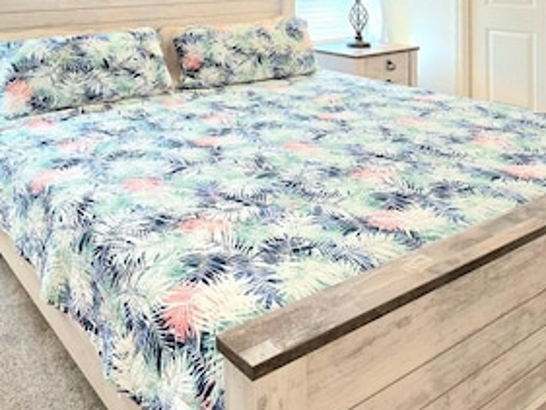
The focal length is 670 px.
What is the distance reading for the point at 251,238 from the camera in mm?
1591

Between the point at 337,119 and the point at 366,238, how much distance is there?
1287mm

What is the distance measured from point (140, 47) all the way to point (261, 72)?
72cm

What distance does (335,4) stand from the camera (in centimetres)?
514

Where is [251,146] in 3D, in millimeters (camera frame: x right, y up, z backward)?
(-81, 210, -2395)

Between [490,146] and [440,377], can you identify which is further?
[490,146]

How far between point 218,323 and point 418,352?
43cm

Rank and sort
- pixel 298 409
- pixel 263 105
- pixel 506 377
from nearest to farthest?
pixel 298 409, pixel 506 377, pixel 263 105

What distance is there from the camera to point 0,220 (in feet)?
7.92

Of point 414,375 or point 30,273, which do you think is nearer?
point 414,375

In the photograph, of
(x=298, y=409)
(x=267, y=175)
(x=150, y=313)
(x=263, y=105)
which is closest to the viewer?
(x=298, y=409)

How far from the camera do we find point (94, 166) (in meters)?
2.14

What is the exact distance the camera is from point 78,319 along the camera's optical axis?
1.76 metres

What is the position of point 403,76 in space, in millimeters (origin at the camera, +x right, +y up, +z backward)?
(906, 915, -4845)

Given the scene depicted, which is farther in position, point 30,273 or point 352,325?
point 30,273

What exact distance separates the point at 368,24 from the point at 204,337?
4.48 m

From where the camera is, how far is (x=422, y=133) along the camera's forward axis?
102 inches

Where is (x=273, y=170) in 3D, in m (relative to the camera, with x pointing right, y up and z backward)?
(-0.01, 0.11, -2.12)

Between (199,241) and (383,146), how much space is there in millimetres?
1046

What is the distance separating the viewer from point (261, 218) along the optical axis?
1.71 metres

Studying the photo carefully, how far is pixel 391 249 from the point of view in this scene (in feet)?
5.15

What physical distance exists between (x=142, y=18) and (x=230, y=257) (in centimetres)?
264

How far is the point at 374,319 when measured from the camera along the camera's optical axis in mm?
1261
